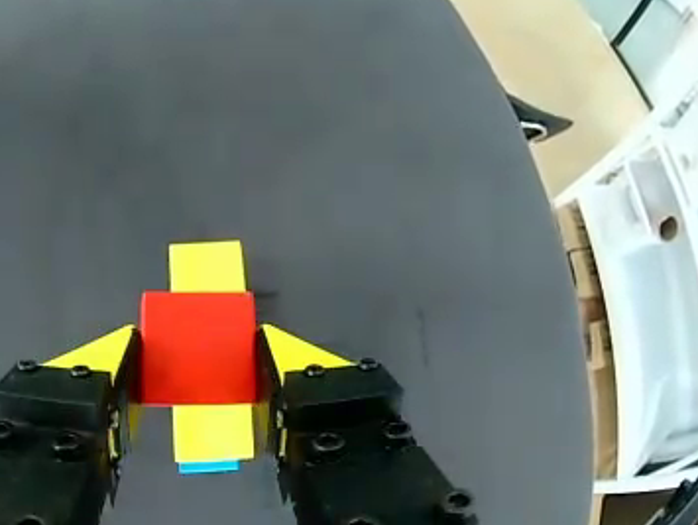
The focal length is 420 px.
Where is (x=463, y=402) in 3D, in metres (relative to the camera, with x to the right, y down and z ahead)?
(0.088, 0.102, 0.285)

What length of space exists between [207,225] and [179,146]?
64mm

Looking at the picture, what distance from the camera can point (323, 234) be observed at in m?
0.286

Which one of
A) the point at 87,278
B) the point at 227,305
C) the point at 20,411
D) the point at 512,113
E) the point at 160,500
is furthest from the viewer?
the point at 512,113

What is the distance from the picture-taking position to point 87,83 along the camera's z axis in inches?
10.04

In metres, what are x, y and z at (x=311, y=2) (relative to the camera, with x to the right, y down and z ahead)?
(-0.024, -0.263, 0.368)

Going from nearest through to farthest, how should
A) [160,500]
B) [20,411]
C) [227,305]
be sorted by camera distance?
[20,411] → [227,305] → [160,500]

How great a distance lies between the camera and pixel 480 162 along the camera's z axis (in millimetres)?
366

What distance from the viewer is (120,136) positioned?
9.95 inches

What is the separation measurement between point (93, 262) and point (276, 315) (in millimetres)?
120

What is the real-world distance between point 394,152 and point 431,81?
110mm

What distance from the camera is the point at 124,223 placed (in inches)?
9.32

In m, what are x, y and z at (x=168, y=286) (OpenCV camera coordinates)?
(-0.108, 0.017, 0.236)

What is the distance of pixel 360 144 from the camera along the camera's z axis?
32.3 centimetres

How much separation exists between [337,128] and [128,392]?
0.902 ft

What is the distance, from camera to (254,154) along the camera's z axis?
287 mm

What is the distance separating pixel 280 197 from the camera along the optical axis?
28.3 centimetres

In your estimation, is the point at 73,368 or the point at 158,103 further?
the point at 158,103

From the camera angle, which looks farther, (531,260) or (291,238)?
(531,260)

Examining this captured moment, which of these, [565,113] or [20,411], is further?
[565,113]

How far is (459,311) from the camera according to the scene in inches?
12.04

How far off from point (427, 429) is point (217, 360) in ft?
0.677

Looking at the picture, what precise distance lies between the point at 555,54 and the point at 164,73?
2592mm
